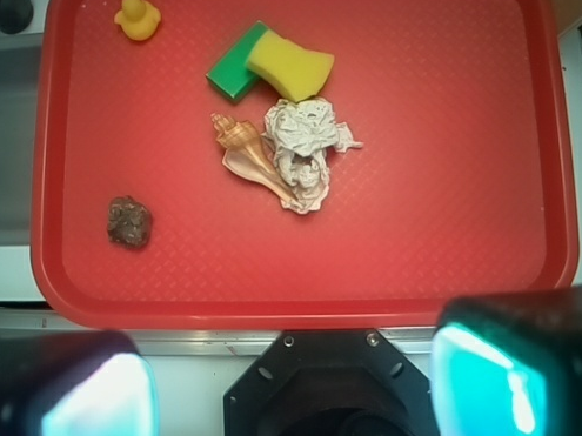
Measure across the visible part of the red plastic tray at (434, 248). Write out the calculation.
Real span ≈ 40.5 cm
Edges: (36, 141), (568, 130)
Span in pixels = √((568 - 36)² + (141 - 130)²) = 532 px
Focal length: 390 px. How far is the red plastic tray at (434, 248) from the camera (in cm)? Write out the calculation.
Distance = focal length × real span / span in pixels = 390 × 40.5 / 532 = 29.7 cm
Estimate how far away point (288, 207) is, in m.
0.28
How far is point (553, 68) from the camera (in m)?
0.29
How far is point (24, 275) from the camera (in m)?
0.29
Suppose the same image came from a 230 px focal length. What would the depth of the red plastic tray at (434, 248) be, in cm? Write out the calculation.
Distance = focal length × real span / span in pixels = 230 × 40.5 / 532 = 17.5 cm
